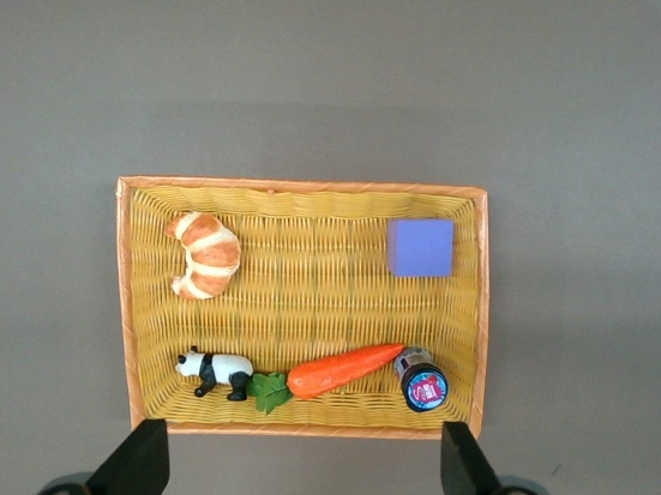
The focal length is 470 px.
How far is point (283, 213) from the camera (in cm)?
54.4
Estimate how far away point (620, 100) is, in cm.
54.8
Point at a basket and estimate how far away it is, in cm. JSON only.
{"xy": [312, 293], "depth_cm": 56.0}
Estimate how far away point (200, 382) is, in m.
0.567
